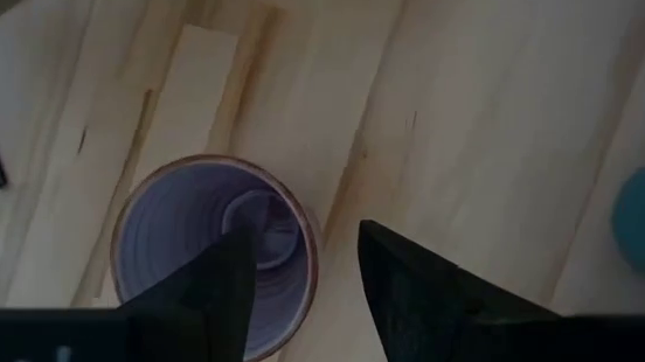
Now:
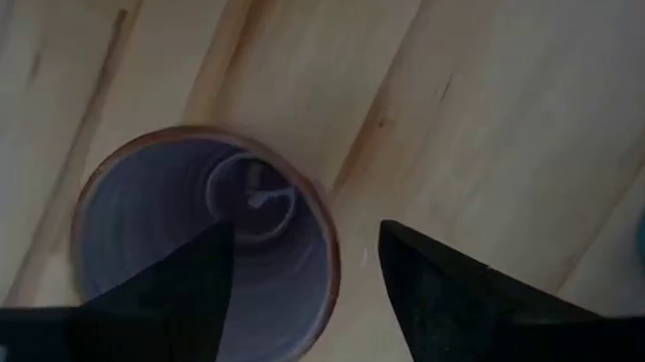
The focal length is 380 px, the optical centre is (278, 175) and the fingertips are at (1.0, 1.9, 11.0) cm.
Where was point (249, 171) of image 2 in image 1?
[258, 206]
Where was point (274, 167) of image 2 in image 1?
[276, 199]
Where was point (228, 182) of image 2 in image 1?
[241, 216]
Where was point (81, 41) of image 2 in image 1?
[118, 117]
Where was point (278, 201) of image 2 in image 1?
[283, 232]
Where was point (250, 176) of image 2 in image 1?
[259, 211]
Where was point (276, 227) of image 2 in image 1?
[280, 257]
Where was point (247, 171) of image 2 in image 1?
[256, 207]
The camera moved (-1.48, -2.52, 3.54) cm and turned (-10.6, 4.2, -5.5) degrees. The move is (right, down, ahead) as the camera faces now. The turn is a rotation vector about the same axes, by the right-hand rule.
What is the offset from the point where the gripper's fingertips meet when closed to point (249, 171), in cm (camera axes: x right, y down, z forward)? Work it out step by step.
Same point in image 1: (258, 206)
Lens distortion: small
With the camera's turn undone = (258, 206) rotated by (10.6, -4.2, 5.5) degrees = (230, 132)
Parallax in y = 132 − 171 = -39 px
Pixels from centre = 132 − 175 = -43 px
Depth = (focal length × move down − pixels from centre × move ahead) / parallax = (380 × (-2.52) − (-43) × 3.54) / (-39) = (-957.6 − (-152.22)) / (-39) = -805.38 / (-39) = 20.7 cm
Right of the camera = (x − centre x) × depth / focal length = (249 − 278) × 20.7 / 380 = -1.6 cm
Down from the camera = (y − centre y) × depth / focal length = (171 − 175) × 20.7 / 380 = -0.2 cm
From the fingertips = (right, down, depth) − fingertips = (-1.6, -0.2, 20.7) − (1.0, 1.9, 11.0) = (-2.6, -2.1, 9.7) cm
Is that point where the fingertips would close? no
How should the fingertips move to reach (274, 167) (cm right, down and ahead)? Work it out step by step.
Same point in image 1: (276, 199)
Lens distortion: small
With the camera's turn undone = (276, 199) rotated by (10.6, -4.2, 5.5) degrees = (249, 127)
Parallax in y = 127 − 167 = -40 px
Pixels from centre = 127 − 175 = -48 px
Depth = (focal length × move down − pixels from centre × move ahead) / parallax = (380 × (-2.52) − (-48) × 3.54) / (-40) = (-957.6 − (-169.92)) / (-40) = -787.68 / (-40) = 19.7 cm
Right of the camera = (x − centre x) × depth / focal length = (274 − 278) × 19.7 / 380 = -0.2 cm
Down from the camera = (y − centre y) × depth / focal length = (167 − 175) × 19.7 / 380 = -0.4 cm
From the fingertips = (right, down, depth) − fingertips = (-0.2, -0.4, 19.7) − (1.0, 1.9, 11.0) = (-1.2, -2.3, 8.7) cm
Is that point where the fingertips would close? no
